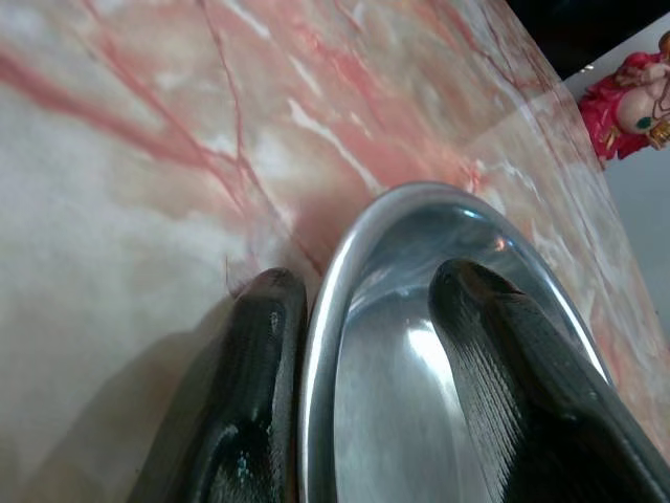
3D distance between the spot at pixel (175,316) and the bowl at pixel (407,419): 0.083 m
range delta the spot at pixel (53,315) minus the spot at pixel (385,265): -0.054 m
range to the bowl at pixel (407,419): 0.142 m
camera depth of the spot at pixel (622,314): 0.430 m
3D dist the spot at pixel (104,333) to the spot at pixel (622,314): 0.480 m
